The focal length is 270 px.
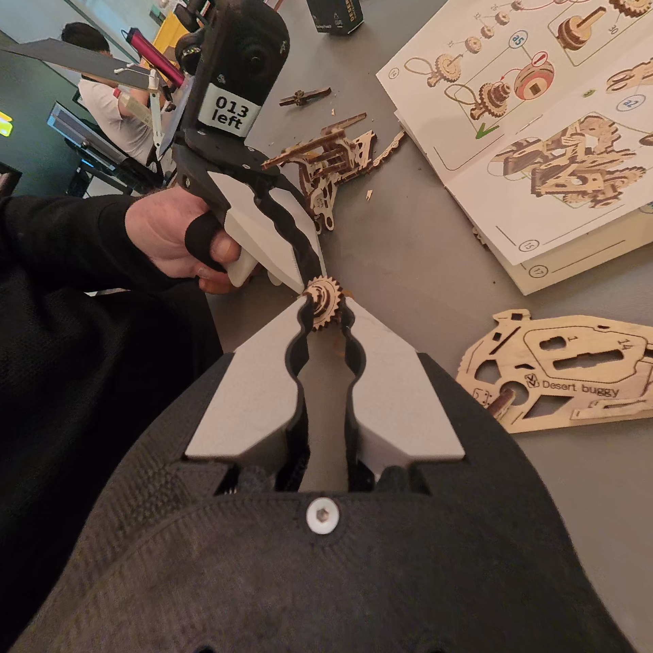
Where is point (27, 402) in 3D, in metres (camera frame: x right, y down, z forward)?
(-0.205, 0.052, 0.188)

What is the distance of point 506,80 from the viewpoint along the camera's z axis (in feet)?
0.469

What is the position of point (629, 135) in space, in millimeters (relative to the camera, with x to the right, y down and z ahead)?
(116, -73, 105)

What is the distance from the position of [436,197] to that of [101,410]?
11.44 inches

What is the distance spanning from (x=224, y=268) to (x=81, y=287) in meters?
0.176

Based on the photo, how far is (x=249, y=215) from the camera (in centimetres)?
16.5

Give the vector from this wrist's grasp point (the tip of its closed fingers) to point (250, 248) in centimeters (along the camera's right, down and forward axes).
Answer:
(-4.6, -3.2, 1.1)

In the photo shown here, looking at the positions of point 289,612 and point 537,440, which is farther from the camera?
point 537,440

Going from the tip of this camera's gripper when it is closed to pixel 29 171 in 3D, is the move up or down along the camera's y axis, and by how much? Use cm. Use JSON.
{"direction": "up", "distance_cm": 148.8}

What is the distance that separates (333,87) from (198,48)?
27.15 inches

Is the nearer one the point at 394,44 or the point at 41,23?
the point at 394,44

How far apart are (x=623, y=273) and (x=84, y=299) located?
36.9 cm

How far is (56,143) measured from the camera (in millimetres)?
2651

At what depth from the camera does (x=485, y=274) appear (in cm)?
13.4

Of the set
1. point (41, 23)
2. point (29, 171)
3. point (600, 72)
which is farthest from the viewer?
point (41, 23)

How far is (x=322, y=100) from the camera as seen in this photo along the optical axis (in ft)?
1.014

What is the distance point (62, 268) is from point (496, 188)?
344 mm

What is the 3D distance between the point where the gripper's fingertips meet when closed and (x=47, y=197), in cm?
30.4

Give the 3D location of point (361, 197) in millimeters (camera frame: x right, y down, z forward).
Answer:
(27, -100, 212)

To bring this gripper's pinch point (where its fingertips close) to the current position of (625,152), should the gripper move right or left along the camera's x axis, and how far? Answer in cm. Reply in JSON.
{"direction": "right", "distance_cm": 11.1}

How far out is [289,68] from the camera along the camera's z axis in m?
0.411

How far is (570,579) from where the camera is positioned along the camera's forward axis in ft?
0.149

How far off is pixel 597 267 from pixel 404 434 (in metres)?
0.108

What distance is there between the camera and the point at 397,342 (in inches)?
3.93

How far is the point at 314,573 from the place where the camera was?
0.043 metres

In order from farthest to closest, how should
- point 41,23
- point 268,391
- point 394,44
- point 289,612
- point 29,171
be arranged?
point 41,23 → point 29,171 → point 394,44 → point 268,391 → point 289,612

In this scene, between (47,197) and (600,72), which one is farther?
(47,197)
